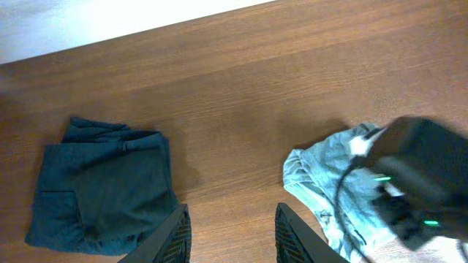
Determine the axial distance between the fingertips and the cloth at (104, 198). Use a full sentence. The fingertips would draw level with the cloth at (104, 198) after a forward move of 257 millimeters.
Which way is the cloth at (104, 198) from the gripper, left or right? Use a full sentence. For alignment with the cloth at (104, 198), the direction of travel is left.
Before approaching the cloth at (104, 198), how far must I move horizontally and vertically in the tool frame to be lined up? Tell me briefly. The gripper should go 234 millimeters left and 222 millimeters down.
